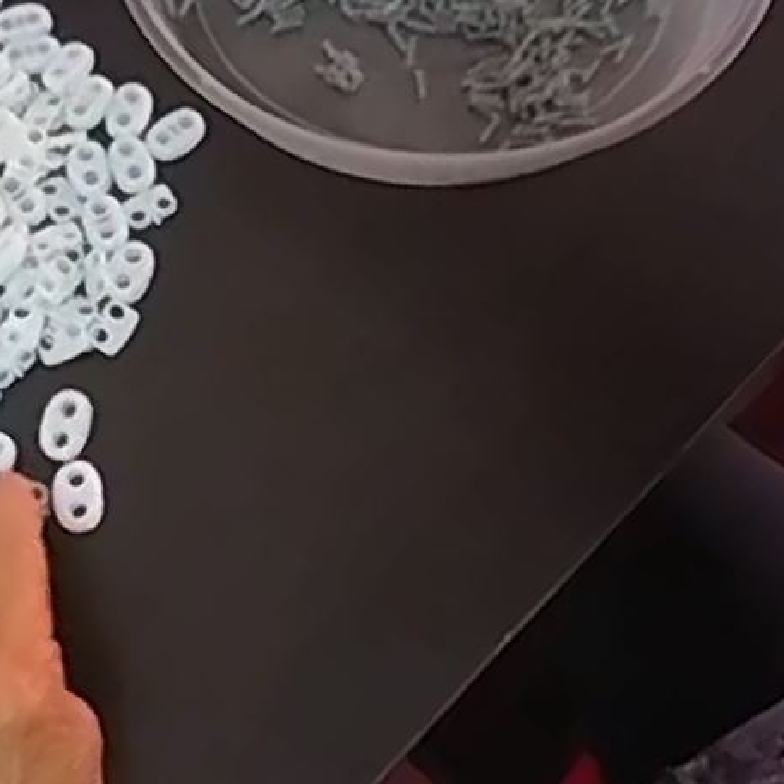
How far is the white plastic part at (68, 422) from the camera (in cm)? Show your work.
Endpoints: (65, 389), (65, 463)
True size ≈ 2.4 cm
Size in pixels = 463 - 389 = 74 px
Focal length ≈ 1170 px
Distance = focal length × true size / size in pixels = 1170 × 2.4 / 74 = 37.9 cm
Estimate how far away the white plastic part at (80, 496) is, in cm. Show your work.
Endpoints: (77, 458), (77, 534)
True size ≈ 2.4 cm
Size in pixels = 534 - 458 = 76 px
Distance = focal length × true size / size in pixels = 1170 × 2.4 / 76 = 36.9 cm
